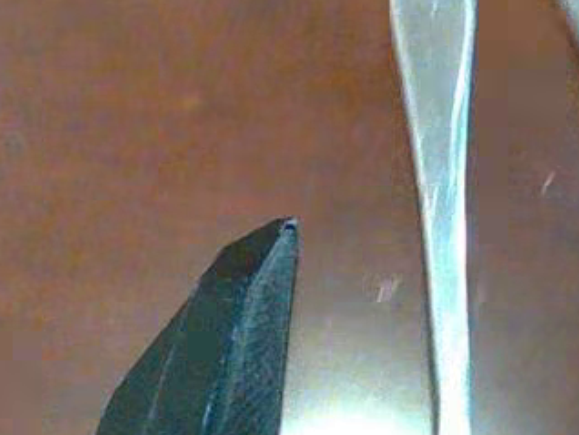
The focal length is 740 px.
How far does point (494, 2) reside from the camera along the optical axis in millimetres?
129

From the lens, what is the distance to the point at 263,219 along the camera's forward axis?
12.2 cm

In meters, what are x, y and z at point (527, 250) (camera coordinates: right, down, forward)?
(0.038, 0.005, 0.116)

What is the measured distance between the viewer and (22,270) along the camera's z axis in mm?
123

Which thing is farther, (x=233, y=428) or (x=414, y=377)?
(x=414, y=377)

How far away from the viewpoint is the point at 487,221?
0.12m

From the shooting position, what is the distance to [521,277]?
0.377 feet

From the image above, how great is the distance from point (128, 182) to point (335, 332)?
0.139 ft

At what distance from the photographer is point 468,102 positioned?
124 millimetres

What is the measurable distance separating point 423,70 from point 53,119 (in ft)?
0.21

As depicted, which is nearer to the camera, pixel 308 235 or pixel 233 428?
pixel 233 428

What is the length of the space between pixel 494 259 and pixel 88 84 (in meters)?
0.07

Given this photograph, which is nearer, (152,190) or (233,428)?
(233,428)

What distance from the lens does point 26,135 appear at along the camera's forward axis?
0.13m

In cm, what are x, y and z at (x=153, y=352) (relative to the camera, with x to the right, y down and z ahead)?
(-1.4, 1.4, 8.3)

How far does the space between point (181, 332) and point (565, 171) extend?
0.07m

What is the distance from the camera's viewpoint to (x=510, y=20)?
0.13 metres

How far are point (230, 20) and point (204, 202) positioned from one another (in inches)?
1.34

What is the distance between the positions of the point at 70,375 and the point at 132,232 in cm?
2.3

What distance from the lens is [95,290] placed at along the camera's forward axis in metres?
0.12

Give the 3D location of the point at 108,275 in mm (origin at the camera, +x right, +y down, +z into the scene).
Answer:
(-28, 9, 122)
